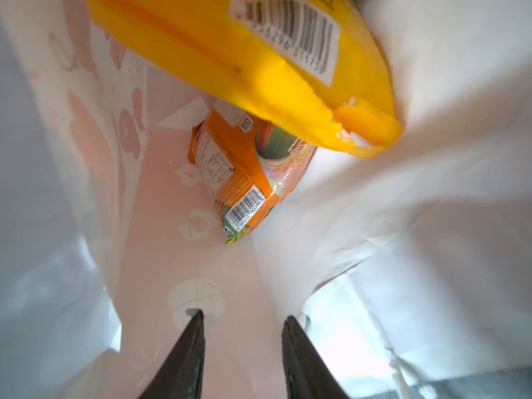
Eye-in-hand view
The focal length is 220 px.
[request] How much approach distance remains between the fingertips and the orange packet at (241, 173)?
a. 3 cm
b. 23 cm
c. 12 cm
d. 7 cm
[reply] c
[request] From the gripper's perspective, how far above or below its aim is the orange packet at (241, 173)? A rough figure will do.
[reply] up: 2 cm
